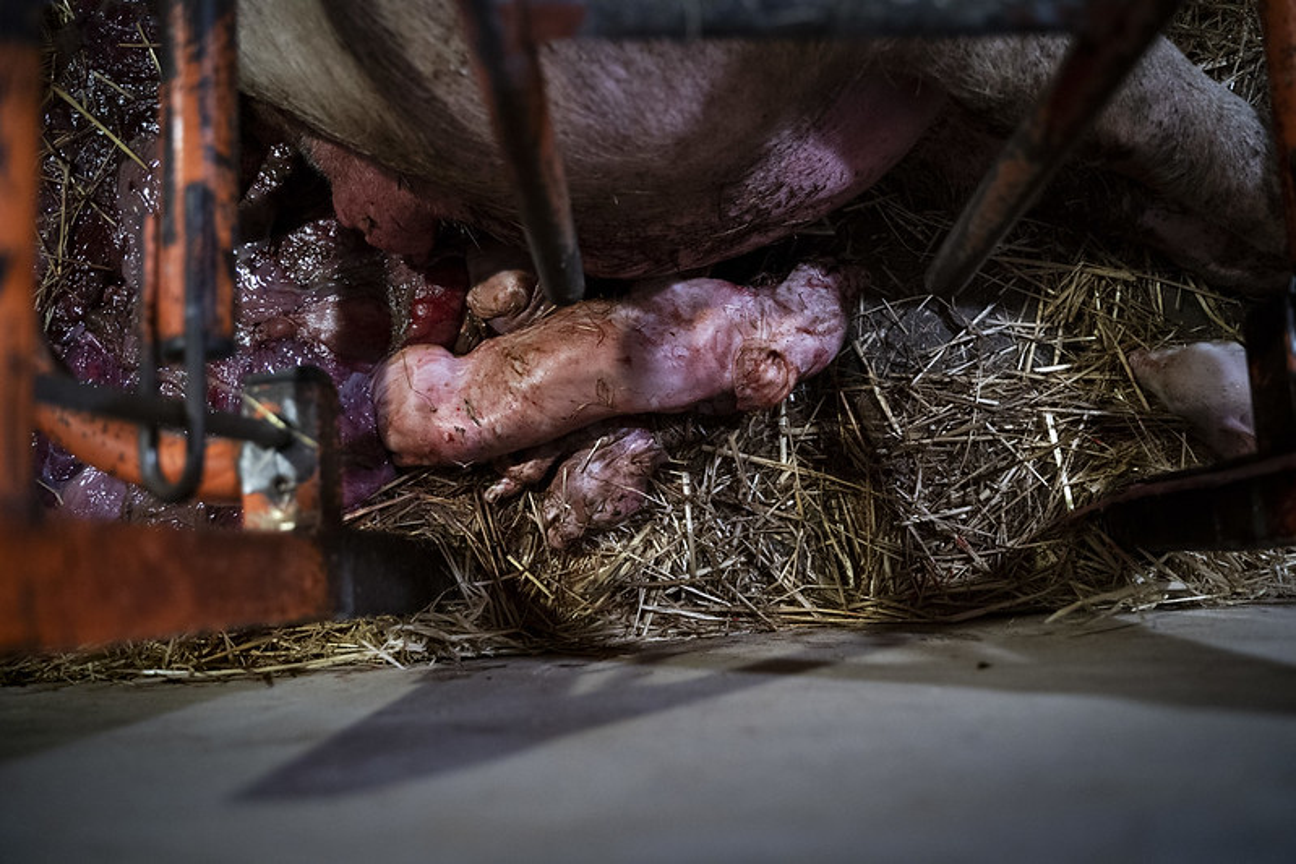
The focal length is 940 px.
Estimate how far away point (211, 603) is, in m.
0.476
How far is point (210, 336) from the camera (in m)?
0.504
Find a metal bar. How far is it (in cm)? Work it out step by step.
Pixel: (153, 410)
Endpoints: (36, 388), (289, 440)
Apparent span = √((289 − 36)² + (440 − 388)²) = 258 px
True span ≈ 13.0 cm
Distance from the camera = focal length × true span / apparent span = 940 × 13.0 / 258 = 47.4 cm
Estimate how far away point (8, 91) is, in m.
0.404
